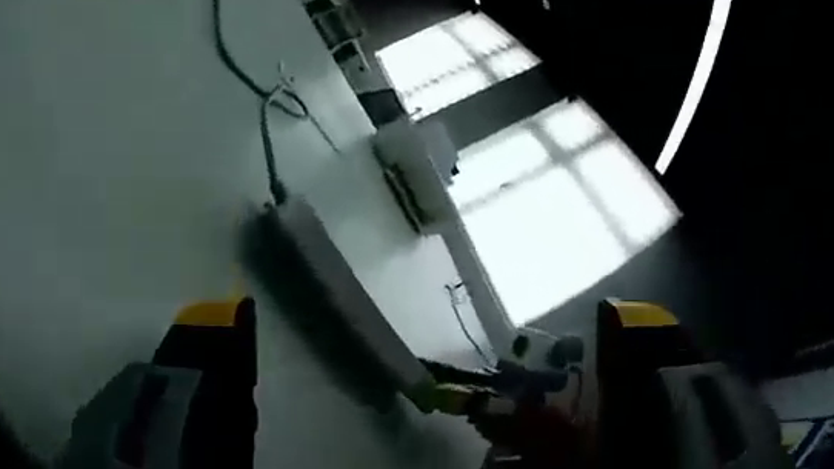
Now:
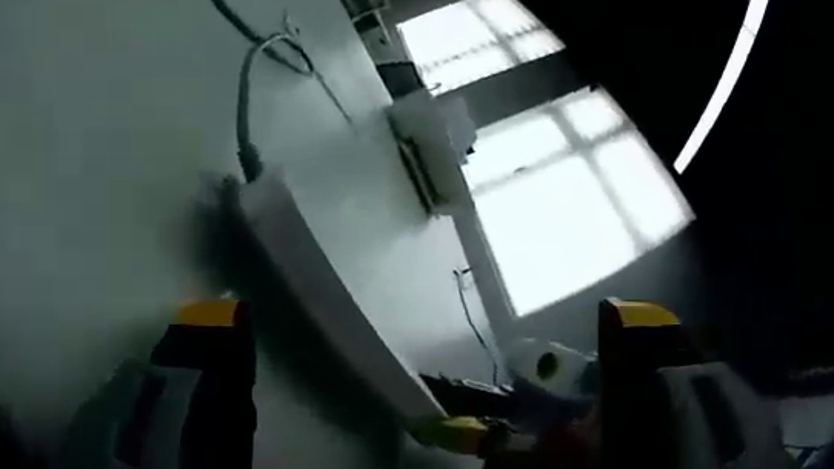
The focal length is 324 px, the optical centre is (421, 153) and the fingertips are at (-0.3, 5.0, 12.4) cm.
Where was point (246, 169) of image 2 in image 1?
[277, 195]
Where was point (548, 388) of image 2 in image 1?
[524, 364]
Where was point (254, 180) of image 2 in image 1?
[283, 204]
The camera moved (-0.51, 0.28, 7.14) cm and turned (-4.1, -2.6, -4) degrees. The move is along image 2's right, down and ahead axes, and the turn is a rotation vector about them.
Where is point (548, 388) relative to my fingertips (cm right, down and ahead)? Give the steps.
In image 1: (524, 364)
Lens distortion: too large to triangulate
Estimated depth ~ 21.2 cm
Right of the camera ~ 11.1 cm
Down from the camera ~ 20.6 cm
Offset = (right, down, depth) - fingertips = (11.1, 20.6, 21.2) - (-0.3, 5.0, 12.4) = (11.4, 15.6, 8.8) cm
Would the fingertips close on that exact spot? no
